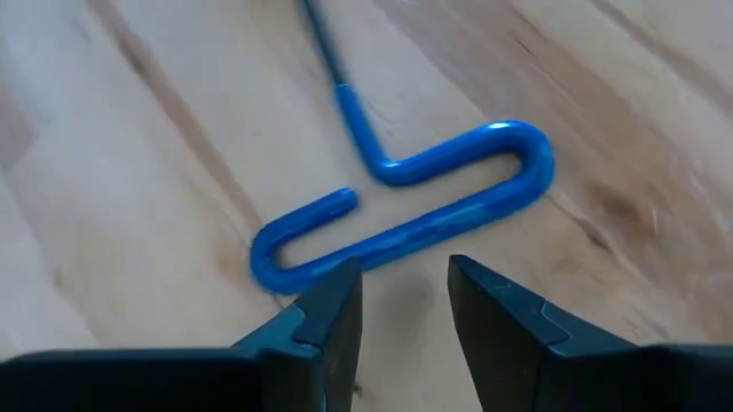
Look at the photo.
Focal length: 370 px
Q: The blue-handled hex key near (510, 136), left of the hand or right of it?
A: right
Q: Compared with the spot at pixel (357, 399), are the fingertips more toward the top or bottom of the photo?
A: top
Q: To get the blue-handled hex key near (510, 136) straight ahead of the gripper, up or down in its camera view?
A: up
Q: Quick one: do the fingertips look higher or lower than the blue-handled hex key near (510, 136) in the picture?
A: lower
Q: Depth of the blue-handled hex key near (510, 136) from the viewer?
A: 113 millimetres
